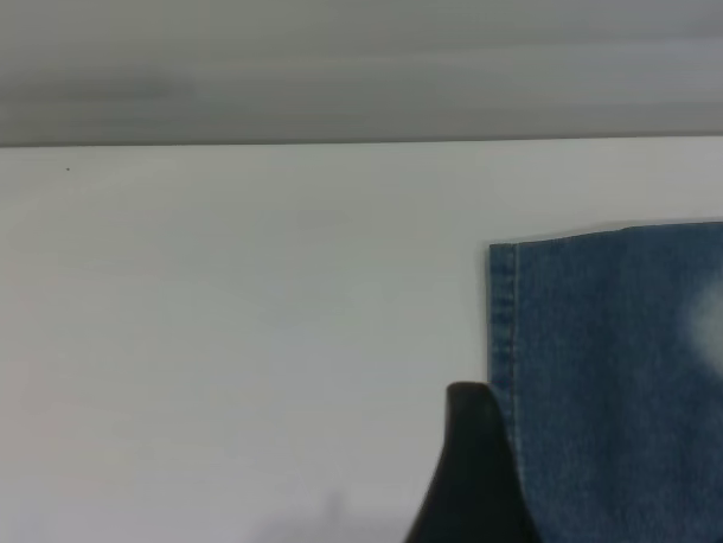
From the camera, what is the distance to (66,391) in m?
0.442

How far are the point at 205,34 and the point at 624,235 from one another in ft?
0.985

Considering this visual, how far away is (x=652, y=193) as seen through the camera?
1.632ft

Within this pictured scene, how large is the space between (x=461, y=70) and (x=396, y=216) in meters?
0.123

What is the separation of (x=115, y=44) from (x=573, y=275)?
33.2cm

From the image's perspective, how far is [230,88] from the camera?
0.534 meters

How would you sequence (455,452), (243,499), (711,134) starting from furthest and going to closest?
(711,134), (243,499), (455,452)

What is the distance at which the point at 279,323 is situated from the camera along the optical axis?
0.460m

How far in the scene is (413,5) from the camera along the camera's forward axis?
18.14 inches

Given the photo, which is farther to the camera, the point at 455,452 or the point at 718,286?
the point at 718,286

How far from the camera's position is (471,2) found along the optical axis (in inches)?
18.21

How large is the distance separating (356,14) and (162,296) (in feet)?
0.717

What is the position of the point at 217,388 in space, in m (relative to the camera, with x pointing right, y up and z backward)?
(-0.087, -0.071, -0.443)

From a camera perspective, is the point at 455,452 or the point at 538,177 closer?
the point at 455,452

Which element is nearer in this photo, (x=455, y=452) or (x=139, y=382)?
(x=455, y=452)

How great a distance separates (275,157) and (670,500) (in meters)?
0.330

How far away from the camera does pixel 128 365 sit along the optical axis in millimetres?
449

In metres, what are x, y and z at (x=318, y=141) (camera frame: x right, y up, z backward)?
(-0.035, 0.106, -0.592)

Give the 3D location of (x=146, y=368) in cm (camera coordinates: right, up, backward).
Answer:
(-13.2, -5.9, -44.8)

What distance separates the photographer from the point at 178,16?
45.6 centimetres

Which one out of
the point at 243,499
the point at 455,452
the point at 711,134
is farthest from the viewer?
the point at 711,134

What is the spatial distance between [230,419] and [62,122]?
0.933 ft

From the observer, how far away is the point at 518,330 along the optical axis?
0.451 meters
